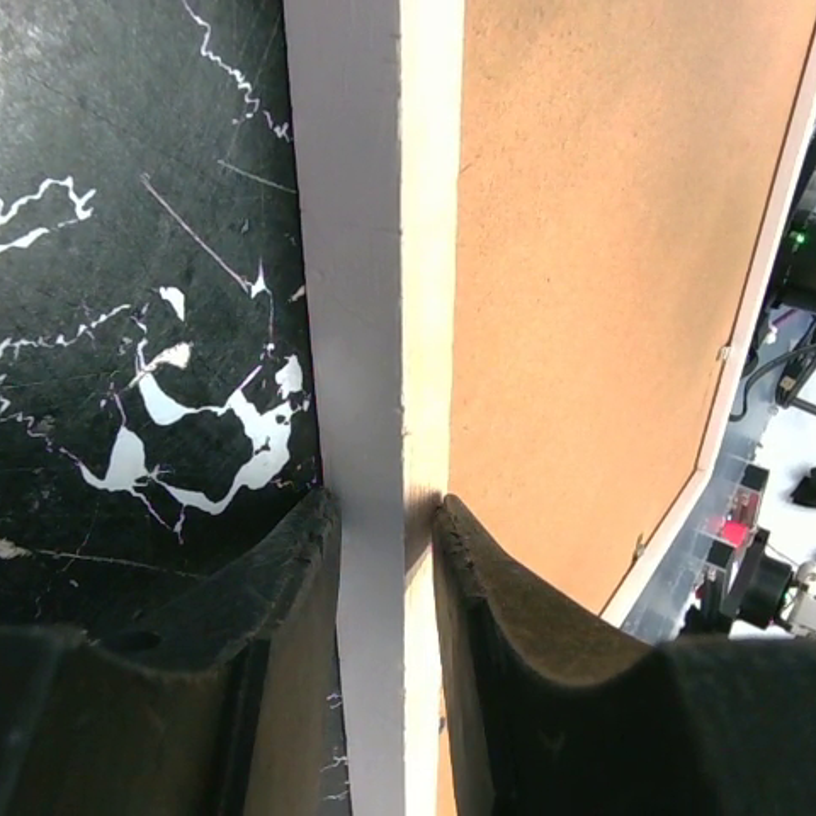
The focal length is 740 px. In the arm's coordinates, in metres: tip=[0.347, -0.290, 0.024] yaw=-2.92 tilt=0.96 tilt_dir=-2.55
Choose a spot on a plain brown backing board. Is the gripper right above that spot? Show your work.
Plain brown backing board: at (629, 97)
Where the gripper would land: (380, 502)
Offset right in the picture ≈ 0.118 m
Offset up in the picture ≈ 0.061 m
Picture right, in the arm's axes = (cos(yaw), sin(yaw)) = (cos(-2.92), sin(-2.92)) = (-0.976, -0.220)
Picture up, in the arm's axes = (-sin(yaw), cos(yaw)) = (0.220, -0.976)
Move = offset right * picture right + offset up * picture up = 0.118 * (-0.976, -0.220) + 0.061 * (0.220, -0.976) = (-0.102, -0.085) m
Target = tip + move = (0.347, -0.290) + (-0.102, -0.085) = (0.245, -0.375) m
Distance to move = sqrt((-0.102)^2 + (-0.085)^2) = 0.133 m
Lined up (within 0.02 m)? 0.133 >= 0.02, so no
